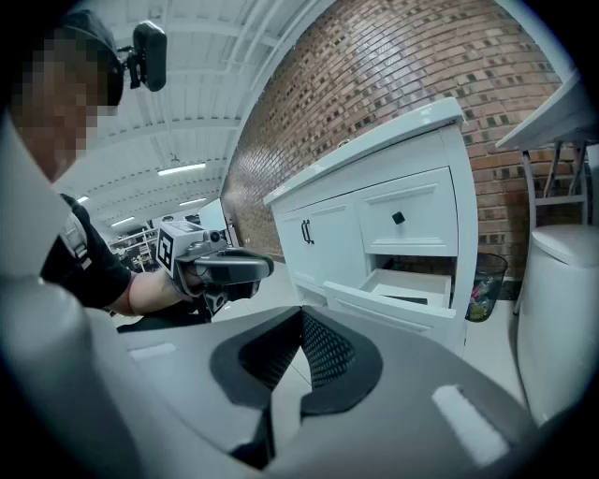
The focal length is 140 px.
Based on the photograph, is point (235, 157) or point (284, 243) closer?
point (284, 243)

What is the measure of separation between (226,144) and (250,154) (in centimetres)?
134.1

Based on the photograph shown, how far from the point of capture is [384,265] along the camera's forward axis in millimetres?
536

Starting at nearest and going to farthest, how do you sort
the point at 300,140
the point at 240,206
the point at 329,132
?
1. the point at 329,132
2. the point at 300,140
3. the point at 240,206

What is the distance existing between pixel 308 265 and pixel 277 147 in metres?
1.424

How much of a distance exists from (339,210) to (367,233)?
13.6cm

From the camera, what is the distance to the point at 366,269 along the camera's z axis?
49.1 cm

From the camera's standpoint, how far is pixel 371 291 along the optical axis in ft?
1.414

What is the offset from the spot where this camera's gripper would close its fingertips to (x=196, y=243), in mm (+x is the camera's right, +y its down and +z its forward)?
(-149, -43, 78)

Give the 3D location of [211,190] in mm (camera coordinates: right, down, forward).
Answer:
(-3027, -1608, 4265)

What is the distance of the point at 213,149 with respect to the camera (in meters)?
2.780

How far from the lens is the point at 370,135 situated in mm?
310

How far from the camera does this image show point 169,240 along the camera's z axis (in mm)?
152

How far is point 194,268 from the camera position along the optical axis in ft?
0.541

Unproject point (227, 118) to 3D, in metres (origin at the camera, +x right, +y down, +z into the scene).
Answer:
(-1.406, -2.314, 2.087)

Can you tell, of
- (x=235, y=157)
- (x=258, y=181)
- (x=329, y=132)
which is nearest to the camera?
(x=329, y=132)

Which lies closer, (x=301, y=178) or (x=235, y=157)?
(x=301, y=178)

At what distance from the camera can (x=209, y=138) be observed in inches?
93.60

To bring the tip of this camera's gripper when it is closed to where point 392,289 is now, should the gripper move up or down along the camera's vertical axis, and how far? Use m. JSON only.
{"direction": "down", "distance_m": 0.127}

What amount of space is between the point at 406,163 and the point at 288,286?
1.379 m

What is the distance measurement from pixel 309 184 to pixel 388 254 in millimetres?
421

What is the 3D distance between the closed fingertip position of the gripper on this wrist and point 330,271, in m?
0.573

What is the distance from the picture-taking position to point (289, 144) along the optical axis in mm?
1298

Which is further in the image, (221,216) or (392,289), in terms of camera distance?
(221,216)

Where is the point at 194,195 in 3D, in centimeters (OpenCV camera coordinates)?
(-361.9, -144.1, 406.4)

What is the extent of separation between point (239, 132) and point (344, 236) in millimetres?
3019

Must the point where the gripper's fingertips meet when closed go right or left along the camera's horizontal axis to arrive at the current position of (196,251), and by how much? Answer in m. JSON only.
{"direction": "left", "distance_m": 0.143}
